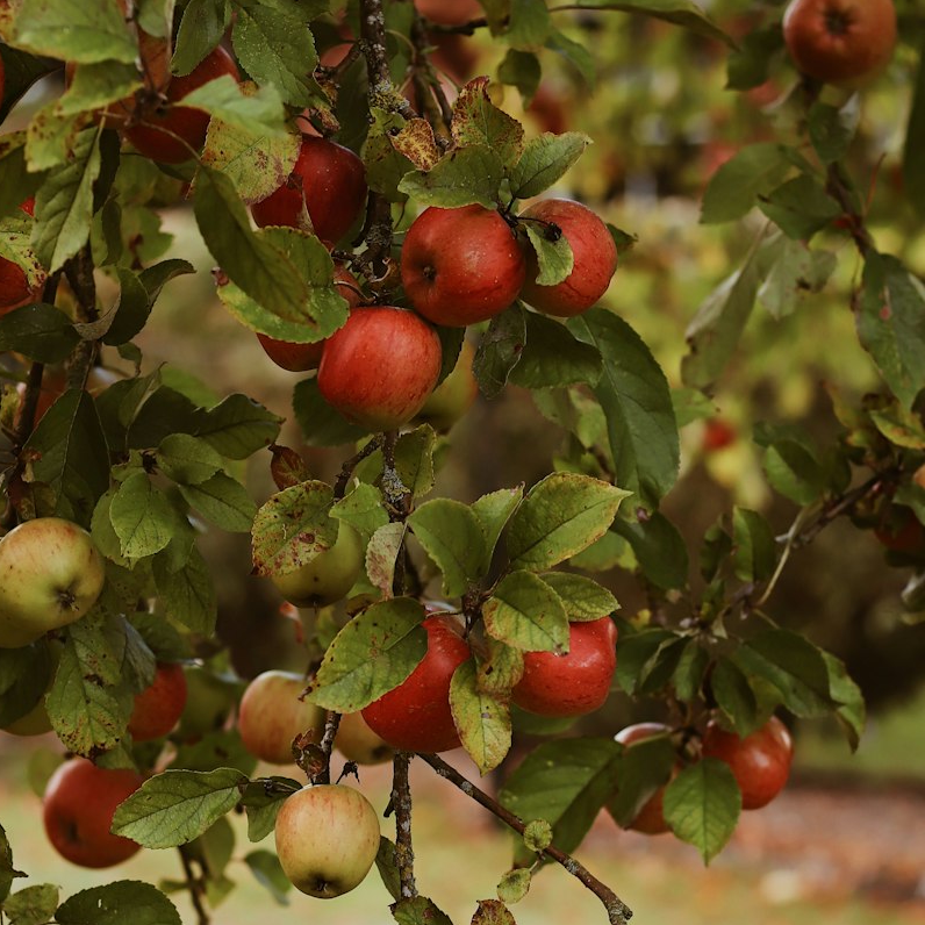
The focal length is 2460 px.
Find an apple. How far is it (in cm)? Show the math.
Pixel: (423, 696)
Opposite edges: (399, 748), (451, 622)
Apparent span = sqrt((451 - 399)**2 + (748 - 622)**2) = 136 px
Real span ~ 6.5 cm
Distance = focal length * real span / apparent span = 2460 * 6.5 / 136 = 117.6 cm
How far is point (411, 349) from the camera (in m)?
1.159
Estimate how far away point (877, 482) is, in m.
1.572
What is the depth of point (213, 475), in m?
1.285
